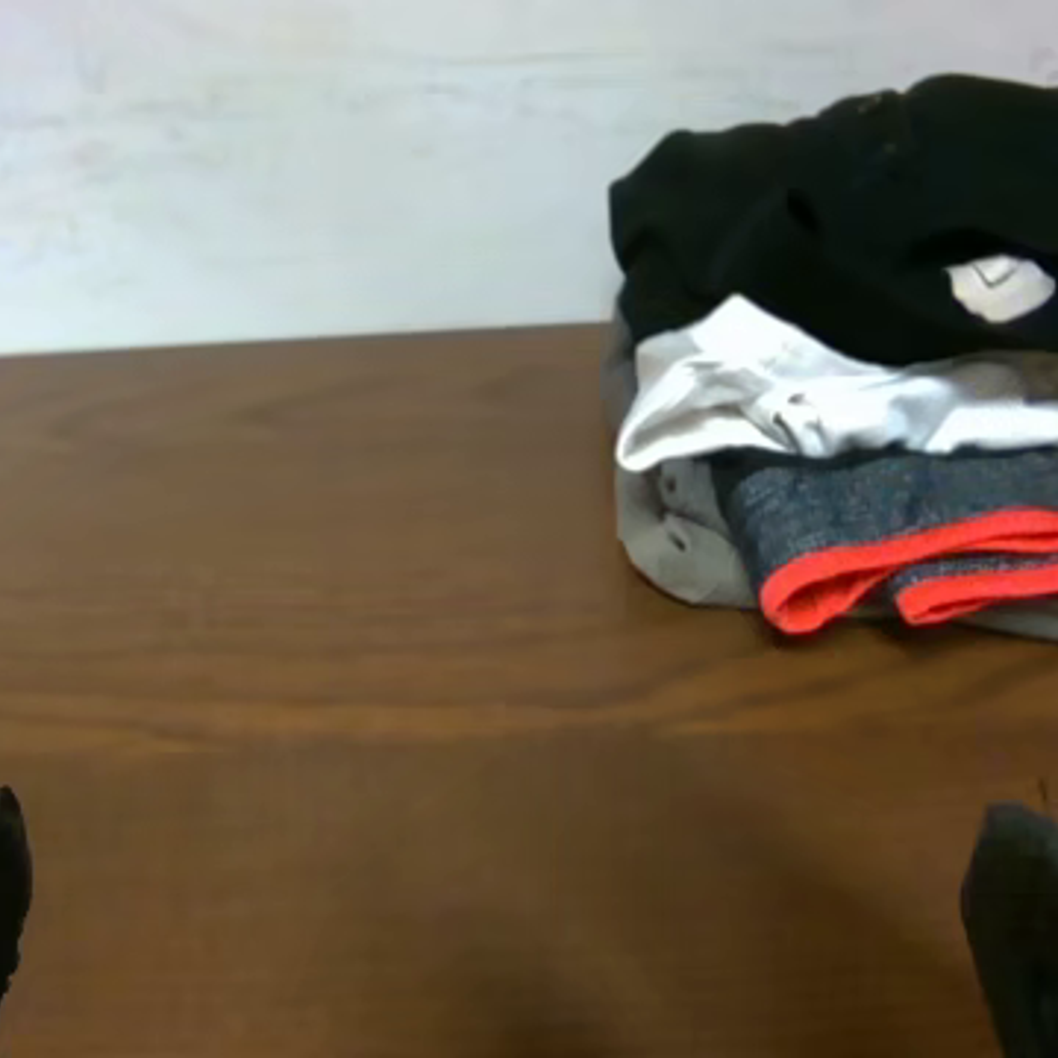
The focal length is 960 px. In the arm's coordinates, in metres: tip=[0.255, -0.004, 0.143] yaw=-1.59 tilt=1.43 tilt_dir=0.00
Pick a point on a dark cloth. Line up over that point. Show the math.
Dark cloth: pixel (815, 216)
Spot straight below the gripper: below the image
Gap right in the image ≈ 0.102 m
Gap up in the image ≈ 0.263 m
Image right, in the arm's axes = (cos(yaw), sin(yaw)) = (cos(-1.59), sin(-1.59)) = (-0.019, -1.000)
Image up, in the arm's axes = (-sin(yaw), cos(yaw)) = (1.000, -0.019)
Move = gap right × image right + gap up × image up = 0.102 × (-0.019, -1.000) + 0.263 × (1.000, -0.019) = (0.261, -0.107) m
New position = tip + move = (0.255, -0.004) + (0.261, -0.107) = (0.516, -0.111) m
Length of the move = √(0.261² + (-0.107)²) = 0.282 m
Lined up before moving (within 0.02 m)? 0.282 ≥ 0.02, so no
